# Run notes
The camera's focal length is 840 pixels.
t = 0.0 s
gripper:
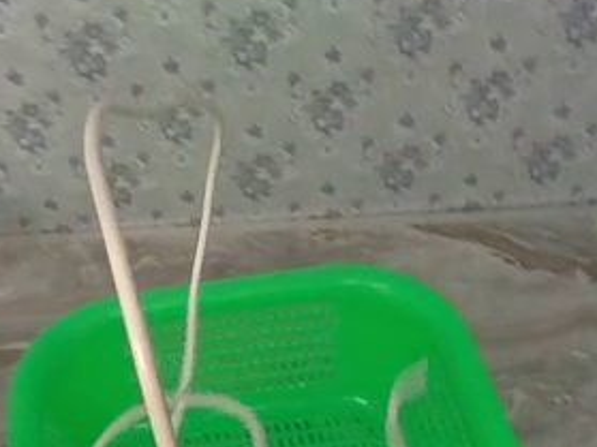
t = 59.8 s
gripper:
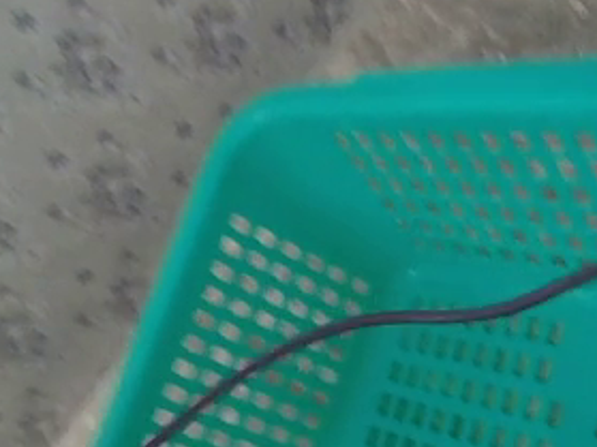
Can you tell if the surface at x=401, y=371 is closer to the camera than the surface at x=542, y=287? No
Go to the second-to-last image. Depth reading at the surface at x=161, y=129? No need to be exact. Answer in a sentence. That's 0.64 m.
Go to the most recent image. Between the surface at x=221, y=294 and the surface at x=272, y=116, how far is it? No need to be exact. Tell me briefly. Best guess: 0.07 m.
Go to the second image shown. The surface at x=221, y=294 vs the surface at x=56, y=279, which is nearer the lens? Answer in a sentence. The nearer one is the surface at x=221, y=294.
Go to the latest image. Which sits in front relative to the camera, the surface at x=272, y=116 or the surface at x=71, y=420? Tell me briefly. Looks like the surface at x=272, y=116.
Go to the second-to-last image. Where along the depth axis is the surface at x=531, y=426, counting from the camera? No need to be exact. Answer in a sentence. The surface at x=531, y=426 sits about 0.57 m away.
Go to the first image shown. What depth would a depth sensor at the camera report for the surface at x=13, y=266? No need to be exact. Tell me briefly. Approximately 0.66 m.
